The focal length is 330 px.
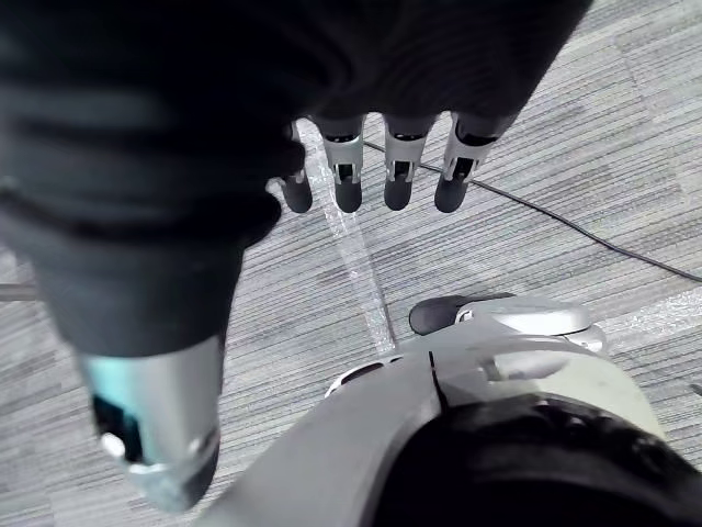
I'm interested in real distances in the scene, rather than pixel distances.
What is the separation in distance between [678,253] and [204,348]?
706mm

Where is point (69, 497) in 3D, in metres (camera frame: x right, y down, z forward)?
(-0.626, 0.511, 0.747)

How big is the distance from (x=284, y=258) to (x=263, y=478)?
59.6 cm

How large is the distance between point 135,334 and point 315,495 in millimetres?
50

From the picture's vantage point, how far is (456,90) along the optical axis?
0.083 metres

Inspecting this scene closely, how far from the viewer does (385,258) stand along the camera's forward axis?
24.33 inches

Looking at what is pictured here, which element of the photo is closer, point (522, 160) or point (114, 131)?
point (114, 131)

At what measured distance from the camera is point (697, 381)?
49.2cm

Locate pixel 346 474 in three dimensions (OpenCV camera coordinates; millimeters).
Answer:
(1, 44, 74)

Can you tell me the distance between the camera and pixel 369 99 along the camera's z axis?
0.275 feet

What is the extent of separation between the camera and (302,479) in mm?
78

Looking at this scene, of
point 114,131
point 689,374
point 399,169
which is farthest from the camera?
point 689,374

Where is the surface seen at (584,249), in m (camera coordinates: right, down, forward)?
(0.391, -0.042, 0.537)

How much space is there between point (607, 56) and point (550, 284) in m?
0.390

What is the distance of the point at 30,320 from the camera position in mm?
783

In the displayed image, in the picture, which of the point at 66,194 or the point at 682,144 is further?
the point at 682,144

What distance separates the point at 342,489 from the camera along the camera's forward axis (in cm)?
7.0

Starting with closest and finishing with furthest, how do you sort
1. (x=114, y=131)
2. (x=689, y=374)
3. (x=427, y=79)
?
(x=114, y=131) → (x=427, y=79) → (x=689, y=374)

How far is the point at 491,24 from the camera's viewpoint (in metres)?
0.064

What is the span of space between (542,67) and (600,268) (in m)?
0.582

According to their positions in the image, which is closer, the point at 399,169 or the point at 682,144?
the point at 399,169

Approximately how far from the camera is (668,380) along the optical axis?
1.644 ft
